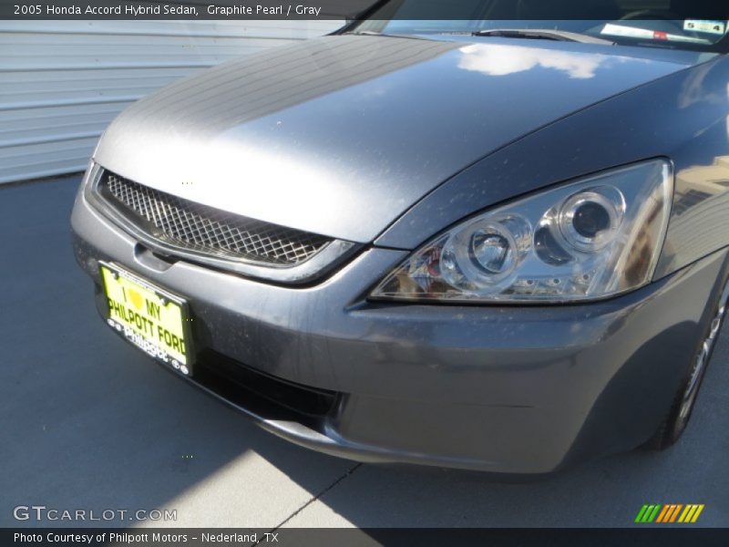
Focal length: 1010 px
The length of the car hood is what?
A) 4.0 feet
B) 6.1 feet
A)
